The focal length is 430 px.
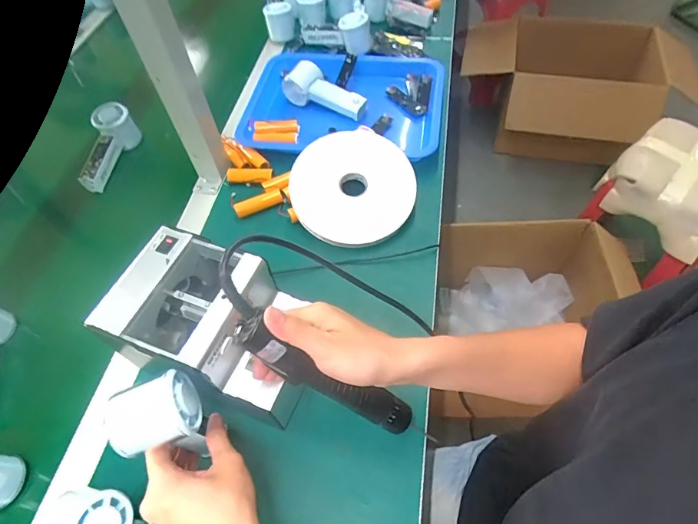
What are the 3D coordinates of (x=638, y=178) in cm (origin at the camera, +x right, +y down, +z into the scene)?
(72.4, -20.9, 104.4)

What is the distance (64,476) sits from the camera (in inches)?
17.67

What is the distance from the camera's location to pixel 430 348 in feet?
1.25

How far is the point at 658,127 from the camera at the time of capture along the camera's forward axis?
110.2cm

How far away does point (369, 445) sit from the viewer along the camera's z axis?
1.486 ft

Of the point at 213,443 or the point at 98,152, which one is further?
the point at 98,152

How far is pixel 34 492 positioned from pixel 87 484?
13.8cm

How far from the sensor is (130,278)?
0.42 metres

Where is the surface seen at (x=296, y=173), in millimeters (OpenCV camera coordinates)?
(-75, -128, 619)

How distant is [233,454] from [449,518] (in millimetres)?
345

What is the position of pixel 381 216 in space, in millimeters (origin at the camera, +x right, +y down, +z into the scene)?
(47, -65, 612)

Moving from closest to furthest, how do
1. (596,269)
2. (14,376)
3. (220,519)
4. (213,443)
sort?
1. (220,519)
2. (213,443)
3. (14,376)
4. (596,269)

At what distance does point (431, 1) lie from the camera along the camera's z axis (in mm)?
948

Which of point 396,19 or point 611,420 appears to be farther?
point 396,19

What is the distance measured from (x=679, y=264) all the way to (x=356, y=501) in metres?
1.06

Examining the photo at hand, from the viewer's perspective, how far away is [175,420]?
35.2 cm

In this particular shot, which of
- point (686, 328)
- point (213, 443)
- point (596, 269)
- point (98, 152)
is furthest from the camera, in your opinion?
point (596, 269)

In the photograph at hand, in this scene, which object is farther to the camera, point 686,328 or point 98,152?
point 98,152

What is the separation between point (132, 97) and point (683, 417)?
0.83 meters

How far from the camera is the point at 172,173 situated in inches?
32.64

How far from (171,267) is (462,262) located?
0.94 m

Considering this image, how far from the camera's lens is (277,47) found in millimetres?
869

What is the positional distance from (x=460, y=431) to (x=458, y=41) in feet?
5.69
